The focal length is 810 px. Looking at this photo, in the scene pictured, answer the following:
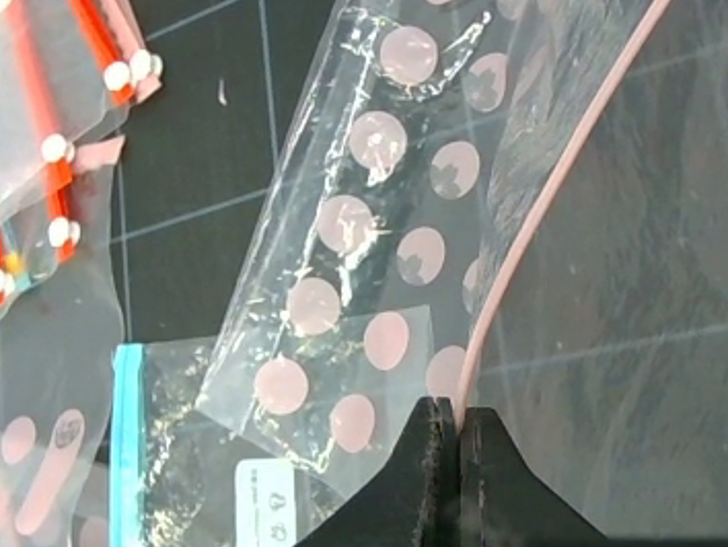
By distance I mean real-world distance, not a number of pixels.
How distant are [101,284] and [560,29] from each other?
27.3cm

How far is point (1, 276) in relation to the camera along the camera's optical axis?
0.485 metres

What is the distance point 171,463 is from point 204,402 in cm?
3.5

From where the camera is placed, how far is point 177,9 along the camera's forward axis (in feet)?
1.512

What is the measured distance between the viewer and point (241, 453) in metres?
0.391

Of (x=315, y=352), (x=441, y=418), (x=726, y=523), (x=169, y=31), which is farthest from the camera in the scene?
(x=169, y=31)

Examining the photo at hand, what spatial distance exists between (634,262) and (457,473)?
0.220 metres

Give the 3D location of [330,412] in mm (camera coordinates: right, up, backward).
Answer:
(-15, -63, -368)

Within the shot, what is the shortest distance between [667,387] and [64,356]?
322 mm

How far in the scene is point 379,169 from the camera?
14.76 inches

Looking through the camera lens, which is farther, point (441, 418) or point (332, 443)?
point (332, 443)

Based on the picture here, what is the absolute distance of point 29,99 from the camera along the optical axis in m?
0.497

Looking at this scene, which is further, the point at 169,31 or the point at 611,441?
the point at 169,31

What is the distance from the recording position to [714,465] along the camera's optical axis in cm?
27.5

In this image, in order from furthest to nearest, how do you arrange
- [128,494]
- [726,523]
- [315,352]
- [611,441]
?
[128,494] → [315,352] → [611,441] → [726,523]

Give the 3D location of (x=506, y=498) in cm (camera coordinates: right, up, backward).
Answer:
(1.7, -2.7, -9.4)

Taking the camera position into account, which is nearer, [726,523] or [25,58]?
[726,523]

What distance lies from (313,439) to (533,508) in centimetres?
28.8

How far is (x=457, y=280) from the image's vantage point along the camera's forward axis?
1.136 feet

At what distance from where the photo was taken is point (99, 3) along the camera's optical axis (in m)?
0.485

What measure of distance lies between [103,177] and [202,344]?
0.117 m

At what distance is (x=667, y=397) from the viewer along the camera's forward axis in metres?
0.290

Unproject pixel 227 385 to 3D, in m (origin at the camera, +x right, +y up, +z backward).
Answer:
(-0.065, -0.055, -0.401)
